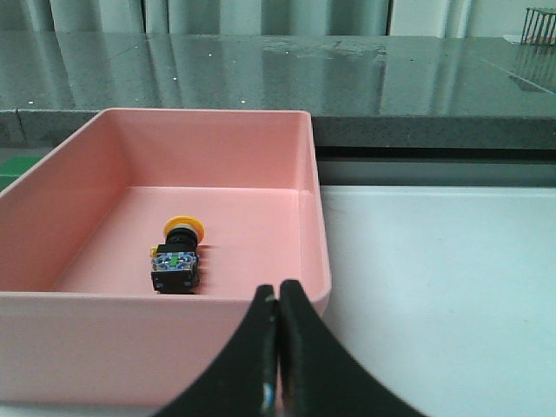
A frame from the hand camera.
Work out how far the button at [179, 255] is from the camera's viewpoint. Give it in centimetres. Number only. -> 37.0
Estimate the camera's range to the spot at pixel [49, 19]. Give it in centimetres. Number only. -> 106.4
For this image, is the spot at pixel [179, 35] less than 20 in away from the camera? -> Nope
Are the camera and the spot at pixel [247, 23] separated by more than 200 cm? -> Nope
